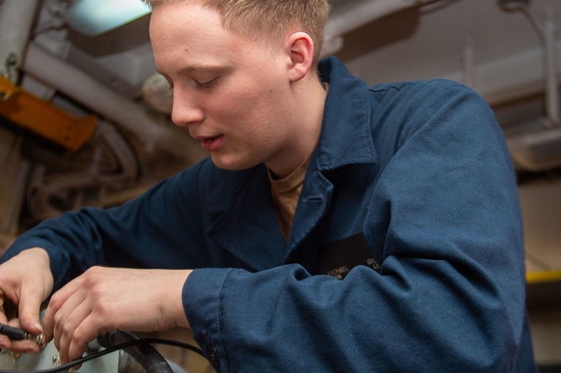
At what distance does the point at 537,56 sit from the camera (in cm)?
355

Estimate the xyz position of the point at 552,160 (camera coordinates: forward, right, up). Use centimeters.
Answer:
(339, 144, 14)

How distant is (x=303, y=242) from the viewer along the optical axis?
1159mm

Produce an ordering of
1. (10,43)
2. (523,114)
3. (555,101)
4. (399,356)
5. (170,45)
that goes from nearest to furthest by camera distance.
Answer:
(399,356) → (170,45) → (10,43) → (555,101) → (523,114)

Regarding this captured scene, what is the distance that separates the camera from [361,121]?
3.88 feet

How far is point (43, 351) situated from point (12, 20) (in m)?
2.06

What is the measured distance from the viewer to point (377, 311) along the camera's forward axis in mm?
774

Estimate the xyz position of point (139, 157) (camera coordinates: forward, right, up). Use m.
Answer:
(4.06, -0.86, 0.18)

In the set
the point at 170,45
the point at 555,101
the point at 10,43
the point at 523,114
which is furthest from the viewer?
the point at 523,114

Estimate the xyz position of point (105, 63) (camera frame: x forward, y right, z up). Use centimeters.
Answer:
(367, -97, 68)

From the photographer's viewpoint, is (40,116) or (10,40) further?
(40,116)

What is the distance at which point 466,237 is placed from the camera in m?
0.80

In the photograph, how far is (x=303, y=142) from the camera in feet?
4.07

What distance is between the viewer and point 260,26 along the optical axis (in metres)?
1.10

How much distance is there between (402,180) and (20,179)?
12.6ft

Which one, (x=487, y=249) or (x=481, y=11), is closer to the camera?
(x=487, y=249)

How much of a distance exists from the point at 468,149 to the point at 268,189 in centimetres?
52

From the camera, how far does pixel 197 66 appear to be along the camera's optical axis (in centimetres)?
106

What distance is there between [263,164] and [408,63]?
2652 millimetres

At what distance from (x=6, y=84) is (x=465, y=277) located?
2.44m

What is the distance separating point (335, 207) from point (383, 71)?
286 cm

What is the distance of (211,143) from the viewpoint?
1.17 meters

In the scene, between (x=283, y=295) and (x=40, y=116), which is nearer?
(x=283, y=295)
